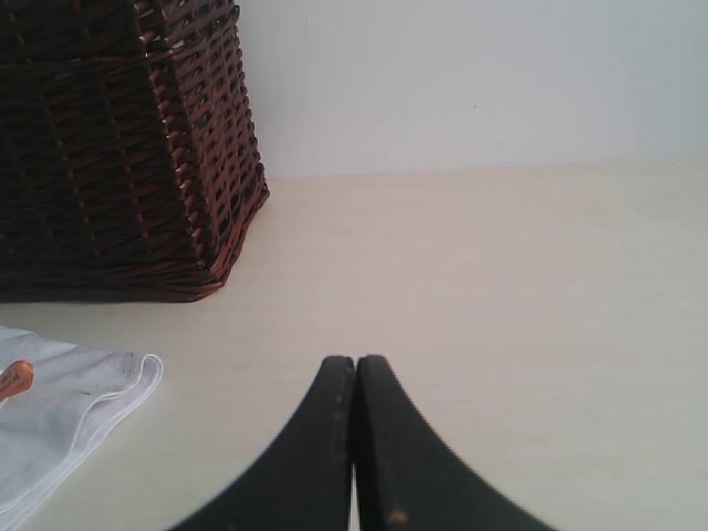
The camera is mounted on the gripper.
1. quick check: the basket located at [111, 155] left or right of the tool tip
left
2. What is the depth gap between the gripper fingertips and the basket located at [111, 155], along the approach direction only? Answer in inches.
12.5 inches
